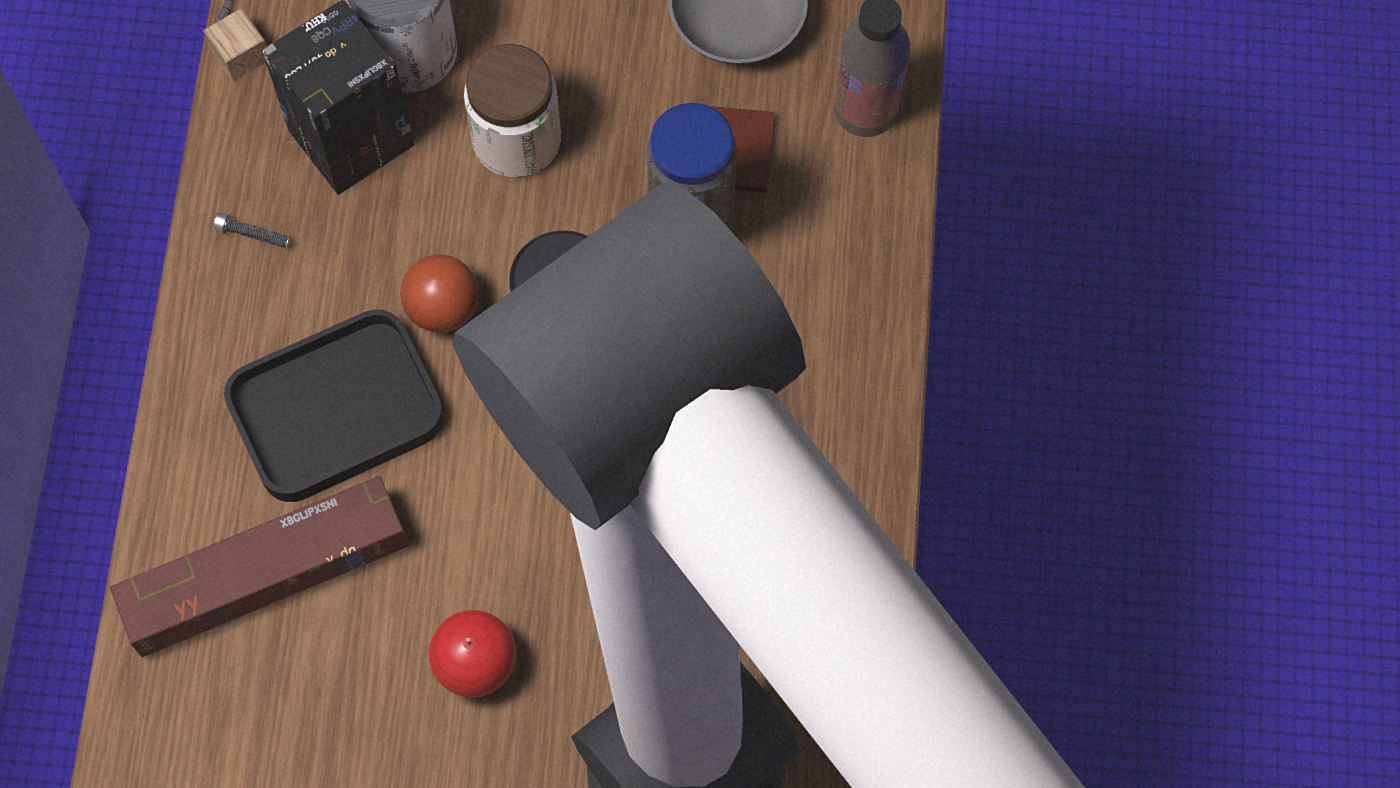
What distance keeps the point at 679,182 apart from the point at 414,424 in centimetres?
26.5

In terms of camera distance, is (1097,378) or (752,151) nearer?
(752,151)

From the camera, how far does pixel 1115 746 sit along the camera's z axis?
92.60 inches

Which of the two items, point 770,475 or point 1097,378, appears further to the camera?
point 1097,378

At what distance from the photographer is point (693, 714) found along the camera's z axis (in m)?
1.373

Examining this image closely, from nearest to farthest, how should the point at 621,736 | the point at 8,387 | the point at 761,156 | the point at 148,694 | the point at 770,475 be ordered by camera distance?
the point at 770,475 < the point at 621,736 < the point at 148,694 < the point at 761,156 < the point at 8,387

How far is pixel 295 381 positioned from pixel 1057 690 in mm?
938

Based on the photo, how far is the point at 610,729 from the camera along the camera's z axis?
60.30 inches

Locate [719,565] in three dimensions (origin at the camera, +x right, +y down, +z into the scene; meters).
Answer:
(0.008, 0.069, 0.980)

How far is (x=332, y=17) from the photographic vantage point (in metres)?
1.721

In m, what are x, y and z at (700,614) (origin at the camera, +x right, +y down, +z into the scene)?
(0.000, 0.112, 1.226)

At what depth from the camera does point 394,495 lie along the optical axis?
5.681 ft

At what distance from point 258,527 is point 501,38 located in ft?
1.432

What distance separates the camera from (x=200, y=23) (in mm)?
2622

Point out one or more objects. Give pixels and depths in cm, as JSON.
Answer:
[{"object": "block", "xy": [236, 44], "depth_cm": 182.0}, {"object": "jar", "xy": [512, 110], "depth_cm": 173.4}]

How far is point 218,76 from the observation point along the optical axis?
1.849m

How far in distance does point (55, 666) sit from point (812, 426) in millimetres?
974

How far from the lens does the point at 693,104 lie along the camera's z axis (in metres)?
1.684
